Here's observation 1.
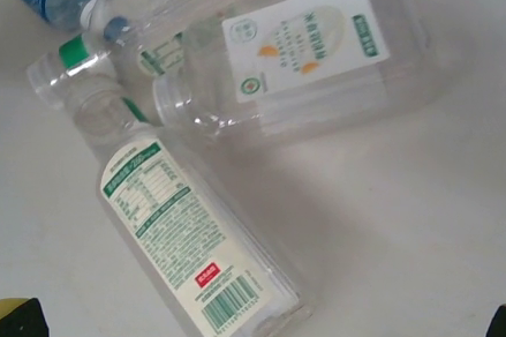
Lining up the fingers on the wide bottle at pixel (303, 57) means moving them 2.2 cm right and 1.0 cm up.
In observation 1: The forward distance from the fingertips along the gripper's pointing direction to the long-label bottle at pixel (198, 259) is 10.3 cm.
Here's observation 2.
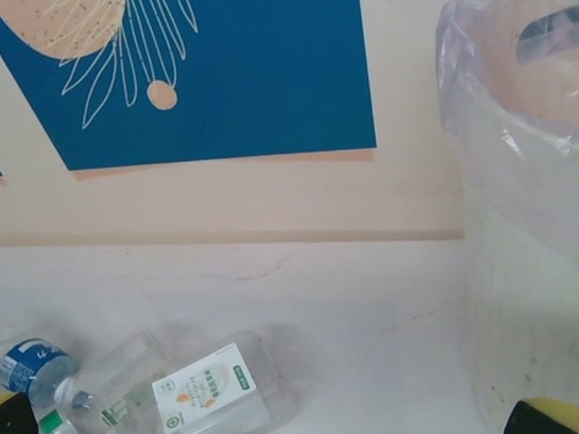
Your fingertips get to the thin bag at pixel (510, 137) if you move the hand 8.9 cm right, 2.9 cm up and 10.8 cm forward.
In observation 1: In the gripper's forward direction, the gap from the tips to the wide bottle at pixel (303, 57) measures 18.5 cm.
